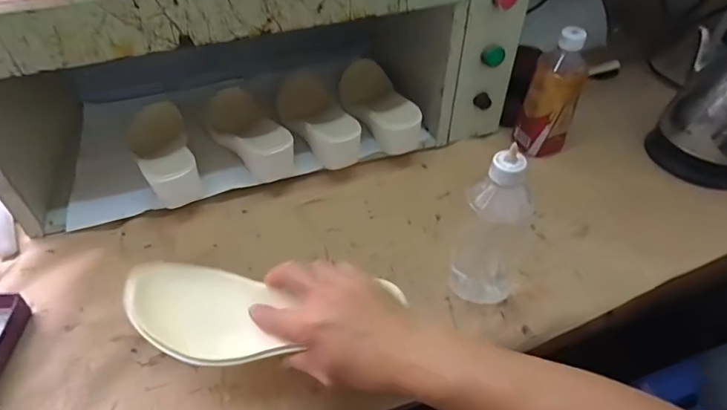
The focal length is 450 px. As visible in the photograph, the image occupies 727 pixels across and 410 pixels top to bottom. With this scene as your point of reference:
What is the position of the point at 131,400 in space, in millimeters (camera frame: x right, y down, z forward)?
(-229, 193, 443)

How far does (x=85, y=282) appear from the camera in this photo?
0.526 metres

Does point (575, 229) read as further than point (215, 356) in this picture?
Yes

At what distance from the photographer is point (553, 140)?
0.656 metres

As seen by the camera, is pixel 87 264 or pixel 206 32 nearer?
pixel 206 32

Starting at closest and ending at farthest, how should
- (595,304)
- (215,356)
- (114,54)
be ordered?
1. (215,356)
2. (114,54)
3. (595,304)

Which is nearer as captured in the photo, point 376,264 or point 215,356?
point 215,356

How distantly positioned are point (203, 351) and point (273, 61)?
747mm

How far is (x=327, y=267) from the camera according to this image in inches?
15.79

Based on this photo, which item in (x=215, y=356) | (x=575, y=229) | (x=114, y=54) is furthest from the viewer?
(x=575, y=229)

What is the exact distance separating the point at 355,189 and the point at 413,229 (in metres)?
0.102

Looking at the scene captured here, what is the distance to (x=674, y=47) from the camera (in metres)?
0.852

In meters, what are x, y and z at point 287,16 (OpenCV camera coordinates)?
(-0.083, -0.205, 0.481)

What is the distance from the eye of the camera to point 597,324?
0.523m

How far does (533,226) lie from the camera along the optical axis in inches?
22.94

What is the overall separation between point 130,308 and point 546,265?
453 mm

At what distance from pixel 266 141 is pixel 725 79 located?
0.582 meters

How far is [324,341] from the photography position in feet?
1.138

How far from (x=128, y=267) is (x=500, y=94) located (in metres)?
0.547

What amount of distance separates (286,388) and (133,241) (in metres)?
0.282

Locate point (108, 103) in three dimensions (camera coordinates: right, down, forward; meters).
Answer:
(-0.478, -0.191, 0.826)

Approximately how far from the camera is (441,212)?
0.603 m

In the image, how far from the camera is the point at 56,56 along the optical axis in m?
0.437
